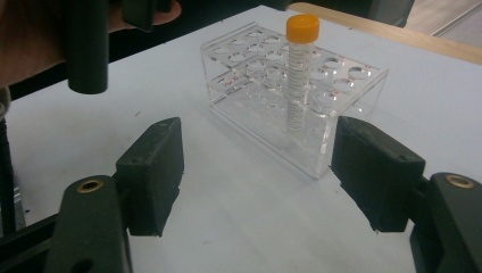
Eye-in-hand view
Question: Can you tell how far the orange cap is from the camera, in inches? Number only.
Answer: 6

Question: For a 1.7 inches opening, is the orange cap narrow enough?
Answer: Yes.

